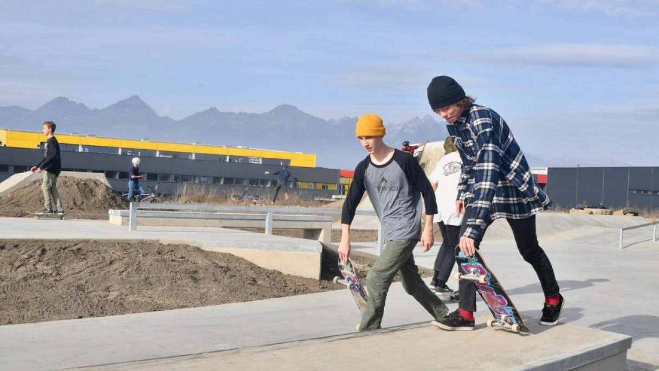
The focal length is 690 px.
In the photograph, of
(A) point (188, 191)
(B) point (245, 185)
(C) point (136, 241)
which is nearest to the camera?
(C) point (136, 241)

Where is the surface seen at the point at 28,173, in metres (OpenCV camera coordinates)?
(-10.47, -0.42, 24.20)

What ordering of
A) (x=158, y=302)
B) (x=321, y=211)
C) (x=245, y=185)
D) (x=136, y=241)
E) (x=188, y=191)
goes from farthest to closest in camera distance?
(x=245, y=185) → (x=188, y=191) → (x=321, y=211) → (x=136, y=241) → (x=158, y=302)

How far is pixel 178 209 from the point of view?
475 inches

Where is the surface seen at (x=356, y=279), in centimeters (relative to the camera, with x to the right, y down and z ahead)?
(22, 79, 582)

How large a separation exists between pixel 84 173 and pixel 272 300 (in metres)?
20.7

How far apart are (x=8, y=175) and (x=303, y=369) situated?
181 ft

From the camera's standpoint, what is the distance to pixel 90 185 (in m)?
21.9

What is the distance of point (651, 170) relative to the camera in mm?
50250

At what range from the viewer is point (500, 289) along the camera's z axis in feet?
16.8

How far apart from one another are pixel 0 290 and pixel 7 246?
1.44 meters

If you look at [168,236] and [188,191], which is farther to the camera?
[188,191]

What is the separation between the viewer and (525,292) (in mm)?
8773

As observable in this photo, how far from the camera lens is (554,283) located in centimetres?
567

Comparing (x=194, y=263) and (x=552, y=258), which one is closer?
(x=194, y=263)

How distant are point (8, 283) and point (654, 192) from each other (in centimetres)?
4996

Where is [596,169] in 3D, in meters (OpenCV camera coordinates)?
(20.76, -1.24, 54.03)

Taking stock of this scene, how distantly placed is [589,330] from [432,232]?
4.62ft

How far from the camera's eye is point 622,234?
54.2ft

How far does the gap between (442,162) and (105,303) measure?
4.10 metres

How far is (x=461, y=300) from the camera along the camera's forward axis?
5359 mm

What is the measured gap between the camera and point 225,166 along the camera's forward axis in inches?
2788
